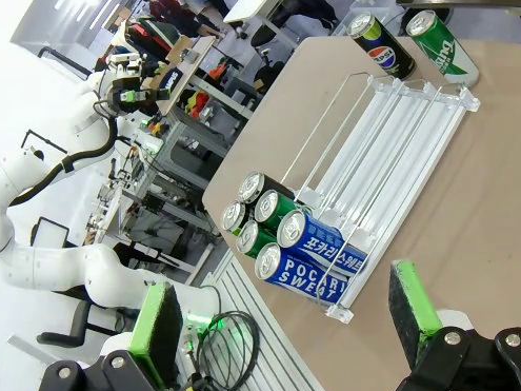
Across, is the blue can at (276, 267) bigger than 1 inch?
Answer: yes
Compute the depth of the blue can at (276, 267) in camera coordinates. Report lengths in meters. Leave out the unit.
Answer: 0.466
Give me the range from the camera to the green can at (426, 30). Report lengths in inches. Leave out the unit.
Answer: 19.4
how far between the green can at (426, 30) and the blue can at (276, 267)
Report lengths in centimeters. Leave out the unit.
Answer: 38.1
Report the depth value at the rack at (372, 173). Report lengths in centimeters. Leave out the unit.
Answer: 62.2
